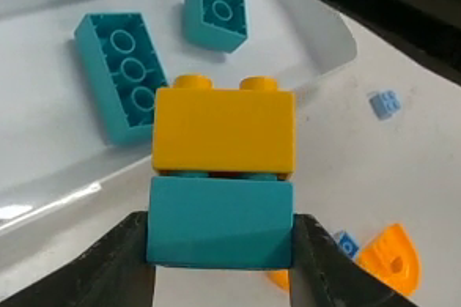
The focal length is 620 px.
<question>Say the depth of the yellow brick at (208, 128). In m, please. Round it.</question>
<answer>0.14</answer>
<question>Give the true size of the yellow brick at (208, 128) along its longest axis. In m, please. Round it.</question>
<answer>0.03</answer>
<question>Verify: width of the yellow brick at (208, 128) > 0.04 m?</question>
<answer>no</answer>
